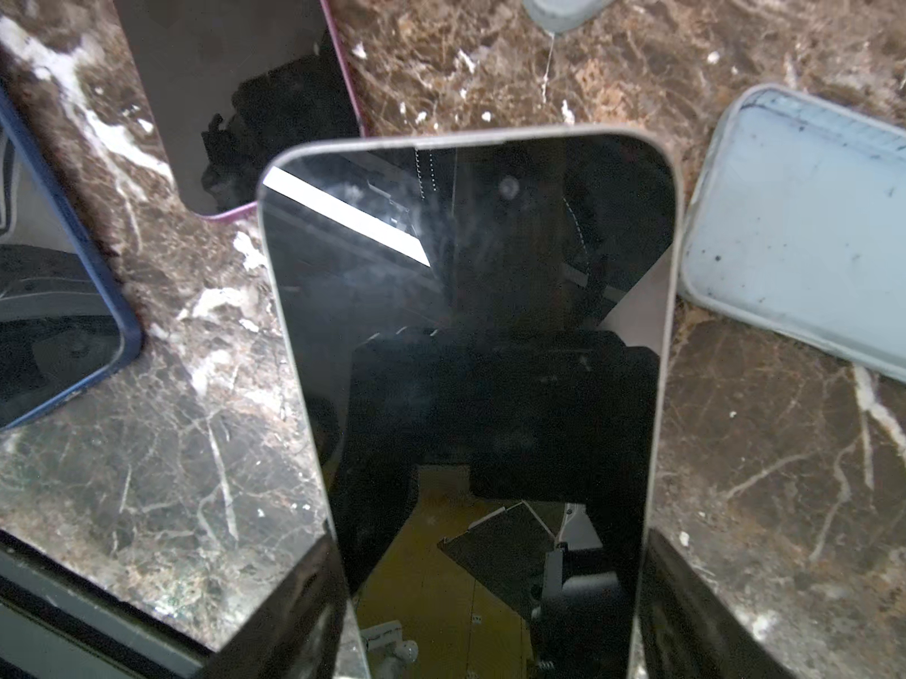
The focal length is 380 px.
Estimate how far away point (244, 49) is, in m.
0.134
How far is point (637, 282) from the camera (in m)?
0.068
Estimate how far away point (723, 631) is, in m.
0.062
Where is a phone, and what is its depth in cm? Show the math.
Position in the image: (242, 64)
Edges: (153, 116), (341, 53)
Size in the image = sqrt((341 - 153)^2 + (116 - 53)^2) = 198 px
Physical size: about 7.1 cm
Depth = focal length * physical size / size in the image = 380 * 7.1 / 198 = 13.6 cm
